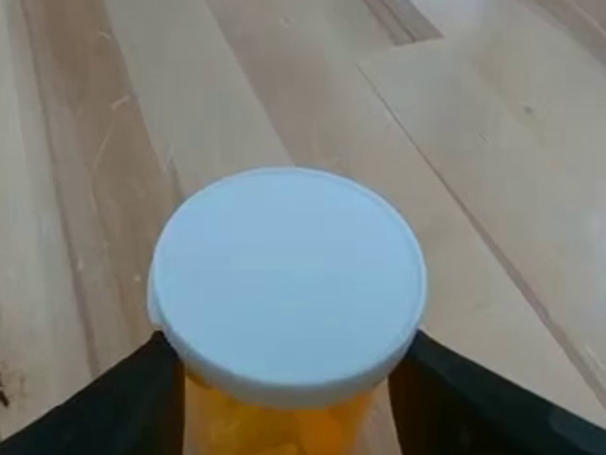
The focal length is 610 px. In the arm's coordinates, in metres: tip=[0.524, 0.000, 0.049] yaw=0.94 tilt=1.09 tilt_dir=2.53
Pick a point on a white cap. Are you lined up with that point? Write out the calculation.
White cap: at (286, 295)
Going straight down, the gripper lands at: (295, 360)
Gap right in the picture: about -0.002 m
Gap up in the picture: about 0.000 m
Picture right, in the arm's axes = (cos(yaw), sin(yaw)) = (cos(0.94), sin(0.94)) = (0.590, 0.808)
Picture up, in the arm's axes = (-sin(yaw), cos(yaw)) = (-0.808, 0.590)
Move = gap right * picture right + gap up * picture up = -0.002 * (0.590, 0.808) + 0.000 * (-0.808, 0.590) = (-0.001, -0.002) m
Target = tip + move = (0.524, 0.000) + (-0.001, -0.002) = (0.523, -0.002) m
Distance to move = sqrt((-0.001)^2 + (-0.002)^2) = 0.002 m
Lined up (within 0.02 m)? 0.002 < 0.02, so yes
